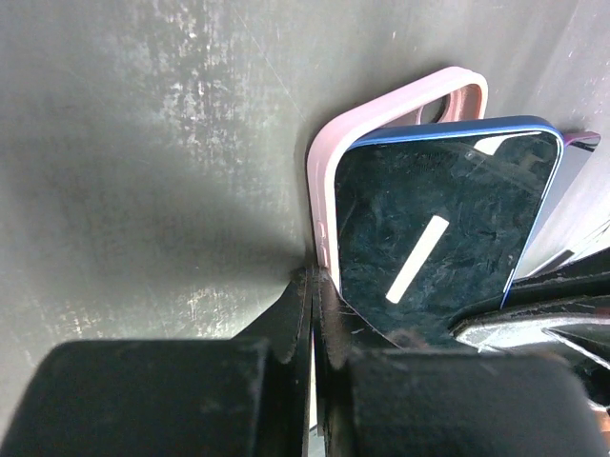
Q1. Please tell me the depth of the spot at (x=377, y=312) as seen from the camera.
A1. Around 15.8 centimetres.

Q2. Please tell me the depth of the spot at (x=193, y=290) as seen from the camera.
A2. Around 11.6 centimetres.

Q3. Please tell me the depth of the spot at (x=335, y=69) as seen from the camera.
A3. Around 10.3 centimetres.

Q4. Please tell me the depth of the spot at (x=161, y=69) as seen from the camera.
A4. Around 7.5 centimetres.

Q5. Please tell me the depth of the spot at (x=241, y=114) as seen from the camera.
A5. Around 9.2 centimetres.

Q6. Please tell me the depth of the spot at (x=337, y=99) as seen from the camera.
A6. Around 10.9 centimetres.

